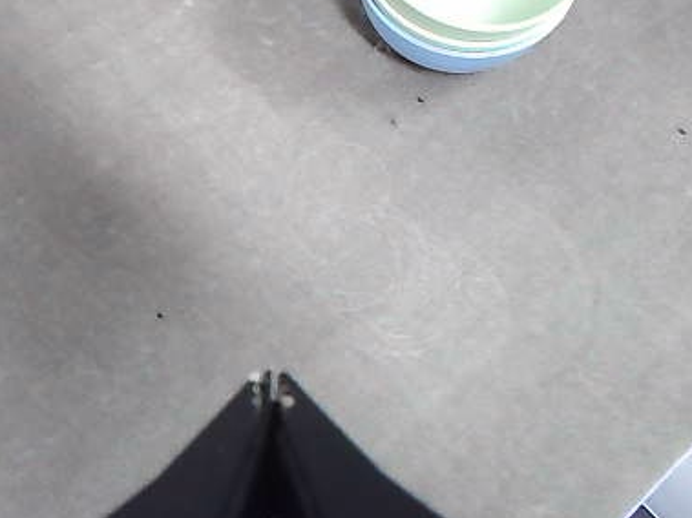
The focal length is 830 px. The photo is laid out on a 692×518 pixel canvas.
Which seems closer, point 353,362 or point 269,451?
point 269,451

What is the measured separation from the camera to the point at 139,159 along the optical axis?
511mm

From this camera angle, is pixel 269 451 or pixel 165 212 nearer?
pixel 269 451

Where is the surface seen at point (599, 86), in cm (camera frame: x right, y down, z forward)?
(16.5, -11.4, 56.0)

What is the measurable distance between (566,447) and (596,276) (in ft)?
0.345

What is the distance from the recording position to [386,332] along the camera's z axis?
0.492 metres

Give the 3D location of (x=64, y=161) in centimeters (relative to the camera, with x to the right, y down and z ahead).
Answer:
(-17.6, -6.1, 50.6)

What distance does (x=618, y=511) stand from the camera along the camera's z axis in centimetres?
47.4

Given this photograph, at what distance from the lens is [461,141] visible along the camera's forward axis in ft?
1.761

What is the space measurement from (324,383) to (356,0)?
0.865ft

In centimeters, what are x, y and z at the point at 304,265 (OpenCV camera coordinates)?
(-2.5, 0.4, 49.9)

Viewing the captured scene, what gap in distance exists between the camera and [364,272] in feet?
1.648

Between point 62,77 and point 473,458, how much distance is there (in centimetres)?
34.7

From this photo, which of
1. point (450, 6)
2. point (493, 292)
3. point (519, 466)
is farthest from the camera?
point (450, 6)

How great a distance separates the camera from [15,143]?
1.665ft

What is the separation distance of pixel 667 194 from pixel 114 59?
0.364m

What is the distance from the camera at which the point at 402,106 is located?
54.0cm

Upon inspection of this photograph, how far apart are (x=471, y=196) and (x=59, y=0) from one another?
0.998ft

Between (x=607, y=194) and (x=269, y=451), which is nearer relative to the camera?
(x=269, y=451)

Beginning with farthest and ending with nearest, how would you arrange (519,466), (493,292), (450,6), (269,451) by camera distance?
(450,6) → (493,292) → (519,466) → (269,451)

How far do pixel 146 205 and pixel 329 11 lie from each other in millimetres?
184

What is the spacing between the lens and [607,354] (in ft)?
1.646

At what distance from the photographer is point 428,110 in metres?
0.541
